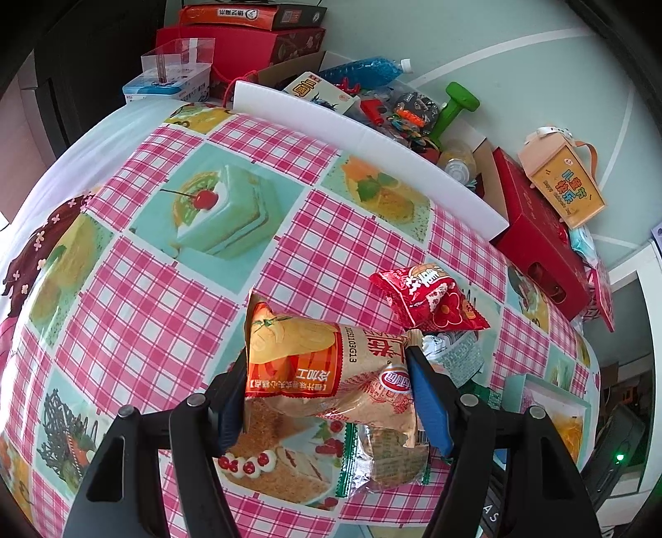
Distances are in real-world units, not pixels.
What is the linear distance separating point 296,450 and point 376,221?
20.3cm

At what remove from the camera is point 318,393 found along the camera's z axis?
88mm

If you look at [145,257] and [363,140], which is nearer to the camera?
[145,257]

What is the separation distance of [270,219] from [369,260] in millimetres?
90

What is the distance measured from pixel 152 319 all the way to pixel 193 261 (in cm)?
5.4

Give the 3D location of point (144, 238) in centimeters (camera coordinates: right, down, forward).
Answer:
(-14.9, -3.7, 16.2)

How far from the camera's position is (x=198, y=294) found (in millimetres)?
164

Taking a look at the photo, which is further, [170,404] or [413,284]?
[413,284]

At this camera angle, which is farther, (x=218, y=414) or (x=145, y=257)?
(x=145, y=257)

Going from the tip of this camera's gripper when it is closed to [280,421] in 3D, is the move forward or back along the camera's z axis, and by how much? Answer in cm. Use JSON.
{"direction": "forward", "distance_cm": 2.0}

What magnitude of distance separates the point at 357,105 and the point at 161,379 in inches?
18.52

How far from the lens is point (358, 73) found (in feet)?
1.174

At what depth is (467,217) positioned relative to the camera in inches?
11.44

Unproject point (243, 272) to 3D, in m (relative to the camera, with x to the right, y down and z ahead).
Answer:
(-0.064, -0.009, 0.181)

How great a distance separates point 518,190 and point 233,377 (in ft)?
1.635

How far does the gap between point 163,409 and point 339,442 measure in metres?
0.124

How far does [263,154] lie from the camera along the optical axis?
21.9 cm

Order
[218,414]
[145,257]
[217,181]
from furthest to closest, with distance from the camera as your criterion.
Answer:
[217,181] > [145,257] > [218,414]

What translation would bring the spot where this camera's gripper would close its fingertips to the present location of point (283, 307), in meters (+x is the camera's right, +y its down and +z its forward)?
(-0.034, -0.018, 0.051)

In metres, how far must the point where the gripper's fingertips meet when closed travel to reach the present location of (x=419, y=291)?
0.079

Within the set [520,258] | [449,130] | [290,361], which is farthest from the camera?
[449,130]

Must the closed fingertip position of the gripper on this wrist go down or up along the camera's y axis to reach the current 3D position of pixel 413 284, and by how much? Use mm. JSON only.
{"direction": "up", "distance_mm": 35}

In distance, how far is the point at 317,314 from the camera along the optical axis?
18.8cm

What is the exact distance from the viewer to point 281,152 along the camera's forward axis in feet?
0.742

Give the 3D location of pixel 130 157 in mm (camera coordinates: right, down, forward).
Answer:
(-207, -132, 178)

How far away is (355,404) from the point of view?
0.312ft

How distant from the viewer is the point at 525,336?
0.250m
